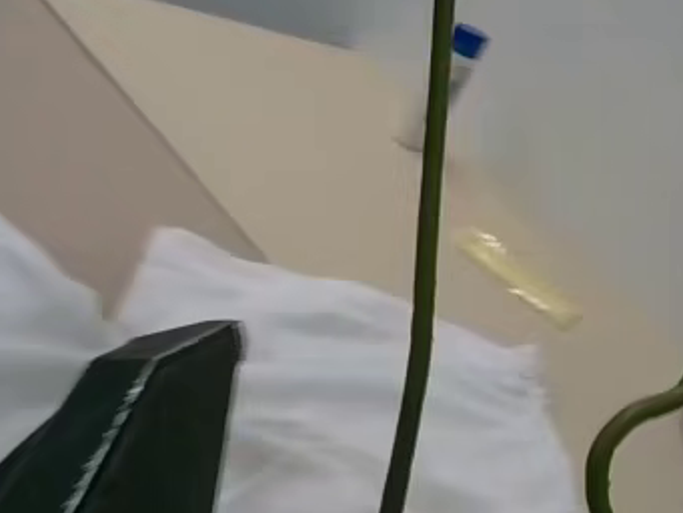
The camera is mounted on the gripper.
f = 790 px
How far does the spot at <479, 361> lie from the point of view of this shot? ~50.4 cm
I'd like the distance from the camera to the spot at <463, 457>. ~40.3 cm
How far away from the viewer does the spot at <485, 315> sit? ~57.5 cm
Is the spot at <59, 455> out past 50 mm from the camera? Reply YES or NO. YES
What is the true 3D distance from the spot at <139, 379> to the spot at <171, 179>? ~47.8 cm
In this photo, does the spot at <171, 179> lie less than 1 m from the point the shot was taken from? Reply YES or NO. YES
